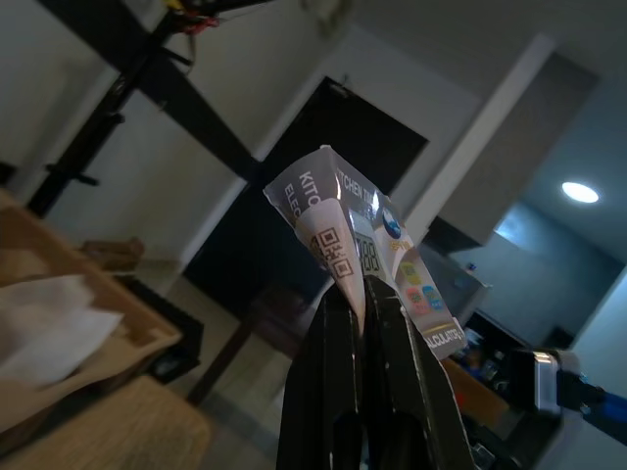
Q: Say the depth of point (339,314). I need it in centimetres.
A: About 8.3 centimetres from the camera.
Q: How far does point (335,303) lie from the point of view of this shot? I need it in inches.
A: It's roughly 3.4 inches from the lens.
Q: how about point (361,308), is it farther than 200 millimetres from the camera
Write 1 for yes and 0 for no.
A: 0
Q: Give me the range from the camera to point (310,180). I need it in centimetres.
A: Depth: 10.4 centimetres.
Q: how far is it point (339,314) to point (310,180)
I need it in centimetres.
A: They're about 3.7 centimetres apart.
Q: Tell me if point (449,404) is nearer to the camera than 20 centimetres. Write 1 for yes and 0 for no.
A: 1
